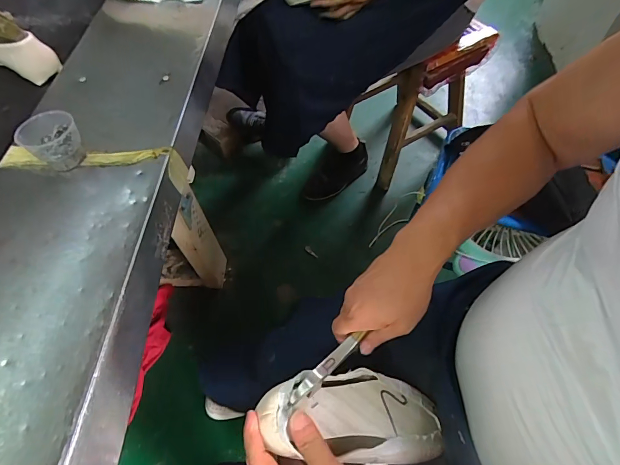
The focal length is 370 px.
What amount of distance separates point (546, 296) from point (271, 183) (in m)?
1.087

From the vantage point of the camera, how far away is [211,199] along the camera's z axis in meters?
1.263

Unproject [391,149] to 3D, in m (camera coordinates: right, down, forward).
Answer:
(0.254, -0.260, 1.159)

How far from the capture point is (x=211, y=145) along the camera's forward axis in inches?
54.52

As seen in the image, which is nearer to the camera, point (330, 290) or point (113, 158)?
point (113, 158)

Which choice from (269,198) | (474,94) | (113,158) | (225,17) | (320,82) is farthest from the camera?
(474,94)

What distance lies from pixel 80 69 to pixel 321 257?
0.778 metres

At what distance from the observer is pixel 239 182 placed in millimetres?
1345

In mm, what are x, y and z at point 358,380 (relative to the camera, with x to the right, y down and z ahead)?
(54, 166, 418)

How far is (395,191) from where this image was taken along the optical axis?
1284 millimetres

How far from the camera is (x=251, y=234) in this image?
47.98 inches

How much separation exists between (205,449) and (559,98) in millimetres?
987

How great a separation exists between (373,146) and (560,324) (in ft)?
3.811

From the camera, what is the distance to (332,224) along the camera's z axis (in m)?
1.208

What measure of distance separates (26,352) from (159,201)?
0.641 ft

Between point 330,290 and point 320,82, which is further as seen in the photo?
point 330,290

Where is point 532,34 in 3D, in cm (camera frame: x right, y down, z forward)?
(107.0, -95.3, 179.1)

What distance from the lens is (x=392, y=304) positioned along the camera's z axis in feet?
1.186

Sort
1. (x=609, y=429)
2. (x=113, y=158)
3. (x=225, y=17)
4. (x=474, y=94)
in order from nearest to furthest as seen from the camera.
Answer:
(x=609, y=429)
(x=113, y=158)
(x=225, y=17)
(x=474, y=94)

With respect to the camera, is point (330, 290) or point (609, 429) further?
point (330, 290)

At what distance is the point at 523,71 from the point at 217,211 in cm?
156.8

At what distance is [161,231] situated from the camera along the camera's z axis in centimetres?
43.4

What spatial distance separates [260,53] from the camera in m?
0.838
